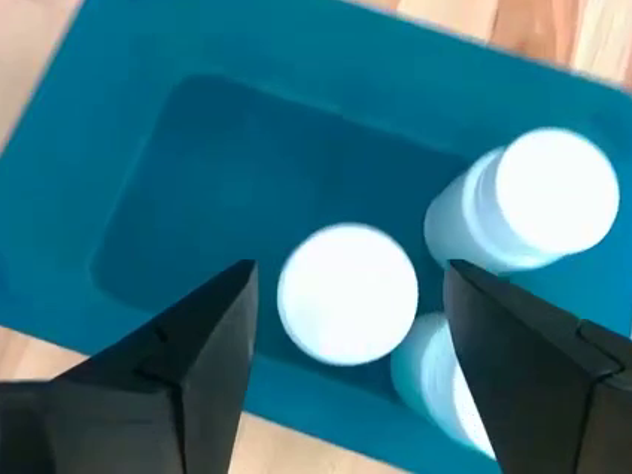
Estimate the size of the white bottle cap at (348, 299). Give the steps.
Actual span ≈ 3.7 cm
Opposite edges: (348, 224), (348, 365)
Span in pixels = 365 - 224 = 141 px
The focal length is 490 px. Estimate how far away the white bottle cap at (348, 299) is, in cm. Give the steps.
Distance from the camera = focal length × actual span / span in pixels = 490 × 3.7 / 141 = 12.9 cm
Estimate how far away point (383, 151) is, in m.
0.212
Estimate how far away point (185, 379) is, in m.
0.063
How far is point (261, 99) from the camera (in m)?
0.216
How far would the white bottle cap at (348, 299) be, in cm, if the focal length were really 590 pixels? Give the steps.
Distance from the camera = focal length × actual span / span in pixels = 590 × 3.7 / 141 = 15.5 cm
